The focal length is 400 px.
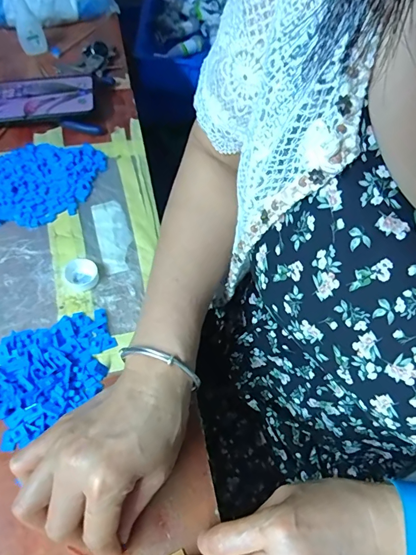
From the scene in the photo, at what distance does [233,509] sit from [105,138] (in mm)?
465

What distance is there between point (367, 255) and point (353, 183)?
0.038 m

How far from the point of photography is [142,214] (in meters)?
0.450

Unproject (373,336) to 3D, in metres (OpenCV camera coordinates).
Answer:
(0.091, 0.033, 0.211)

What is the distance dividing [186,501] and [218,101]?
0.979 feet

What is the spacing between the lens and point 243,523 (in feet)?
0.754

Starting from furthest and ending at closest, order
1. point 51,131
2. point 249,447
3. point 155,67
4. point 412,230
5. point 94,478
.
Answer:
point 155,67
point 51,131
point 249,447
point 94,478
point 412,230

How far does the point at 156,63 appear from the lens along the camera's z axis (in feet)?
3.512

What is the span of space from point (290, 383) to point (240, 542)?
0.156 metres

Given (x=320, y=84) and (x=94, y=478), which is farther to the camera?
(x=94, y=478)

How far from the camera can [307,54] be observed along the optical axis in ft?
0.677

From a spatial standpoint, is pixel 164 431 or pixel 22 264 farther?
pixel 22 264

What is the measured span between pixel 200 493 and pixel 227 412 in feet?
0.420

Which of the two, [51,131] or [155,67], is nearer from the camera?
[51,131]

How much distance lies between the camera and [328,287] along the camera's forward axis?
0.223m

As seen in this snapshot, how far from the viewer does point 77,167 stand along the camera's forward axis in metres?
0.484

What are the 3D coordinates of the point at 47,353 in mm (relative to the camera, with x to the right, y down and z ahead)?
(-137, 66, 341)

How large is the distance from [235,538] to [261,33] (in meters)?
0.300

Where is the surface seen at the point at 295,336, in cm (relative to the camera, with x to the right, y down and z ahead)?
(5.9, 4.0, 25.9)

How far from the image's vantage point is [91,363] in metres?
0.344

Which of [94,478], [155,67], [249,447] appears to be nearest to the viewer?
[94,478]

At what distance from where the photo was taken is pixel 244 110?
289mm

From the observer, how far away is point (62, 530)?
0.235m
